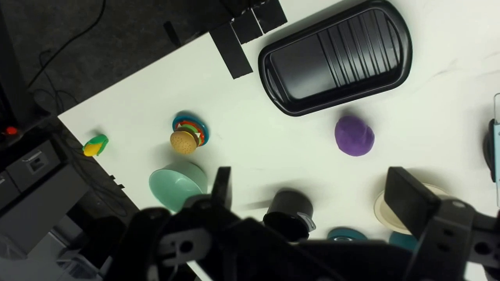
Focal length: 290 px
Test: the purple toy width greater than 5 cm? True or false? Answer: True.
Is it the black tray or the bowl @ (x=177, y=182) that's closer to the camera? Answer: black tray
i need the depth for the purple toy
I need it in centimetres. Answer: 54.0
